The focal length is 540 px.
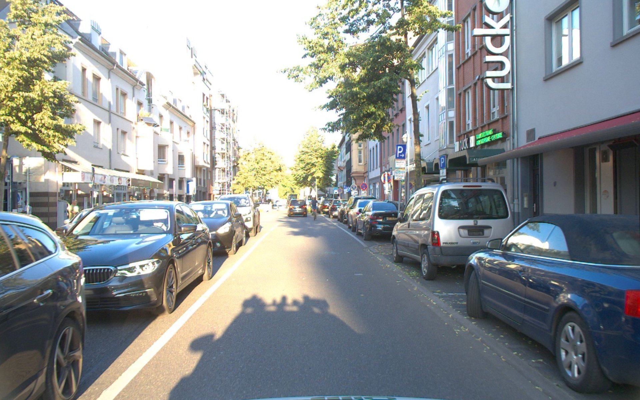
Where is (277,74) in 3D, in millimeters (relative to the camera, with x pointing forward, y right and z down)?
(16140, -1446, -3484)

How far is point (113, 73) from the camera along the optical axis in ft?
121

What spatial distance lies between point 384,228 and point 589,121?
7988 mm

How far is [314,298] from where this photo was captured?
8395 mm

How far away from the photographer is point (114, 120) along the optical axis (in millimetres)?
37385

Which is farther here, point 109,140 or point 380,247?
point 109,140

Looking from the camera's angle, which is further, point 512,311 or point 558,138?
point 558,138

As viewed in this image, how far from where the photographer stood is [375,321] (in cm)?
688

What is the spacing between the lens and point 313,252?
15.6 metres

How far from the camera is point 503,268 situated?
19.9 ft

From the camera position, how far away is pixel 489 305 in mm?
6513

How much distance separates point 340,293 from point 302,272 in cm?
256

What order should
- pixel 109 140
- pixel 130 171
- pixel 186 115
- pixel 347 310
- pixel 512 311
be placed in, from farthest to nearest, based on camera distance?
1. pixel 186 115
2. pixel 130 171
3. pixel 109 140
4. pixel 347 310
5. pixel 512 311

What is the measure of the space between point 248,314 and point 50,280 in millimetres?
3775

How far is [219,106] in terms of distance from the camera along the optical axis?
78.9 meters

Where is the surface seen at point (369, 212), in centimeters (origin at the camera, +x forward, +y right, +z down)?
(2034, 167, 57)

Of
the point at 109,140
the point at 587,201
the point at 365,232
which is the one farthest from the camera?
the point at 109,140

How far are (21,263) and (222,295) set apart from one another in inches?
202

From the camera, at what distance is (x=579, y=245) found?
4.82 m

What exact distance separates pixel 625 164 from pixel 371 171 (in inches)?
1708

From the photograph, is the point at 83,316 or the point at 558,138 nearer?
the point at 83,316

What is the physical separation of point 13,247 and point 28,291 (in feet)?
1.06

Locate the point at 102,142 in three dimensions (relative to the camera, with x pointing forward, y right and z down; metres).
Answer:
(35.06, -14.54, -3.36)
